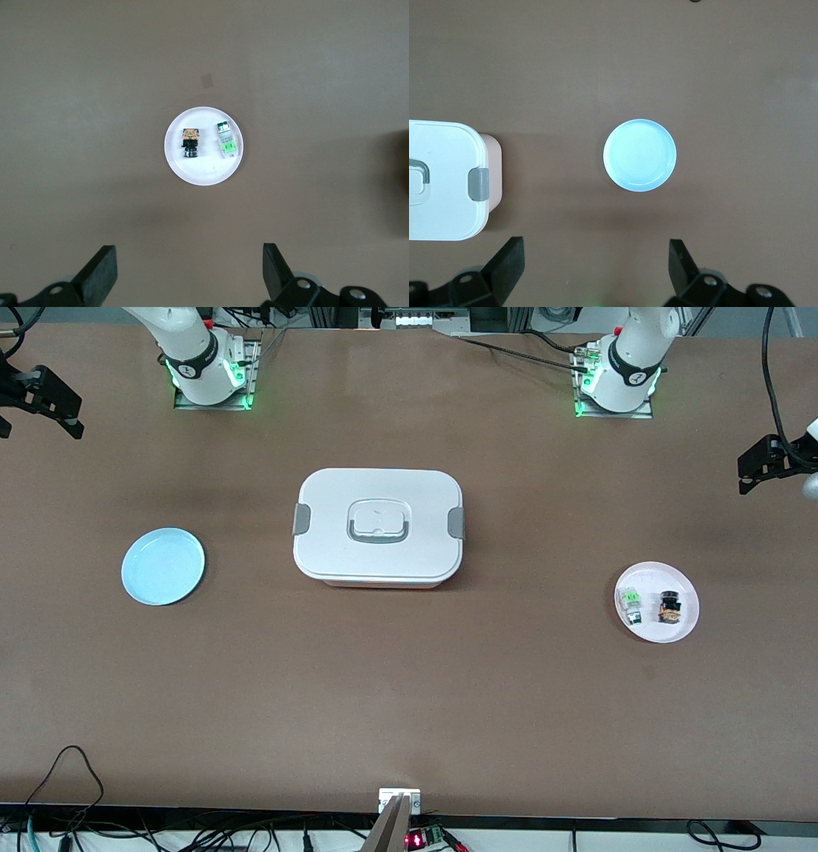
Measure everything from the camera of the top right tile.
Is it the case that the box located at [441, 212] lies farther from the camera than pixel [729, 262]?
no
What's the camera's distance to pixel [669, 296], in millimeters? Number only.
686
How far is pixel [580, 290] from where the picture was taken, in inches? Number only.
26.7
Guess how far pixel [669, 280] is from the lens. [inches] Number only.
26.8
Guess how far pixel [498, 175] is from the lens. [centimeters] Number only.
59.6
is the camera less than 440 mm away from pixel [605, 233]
no
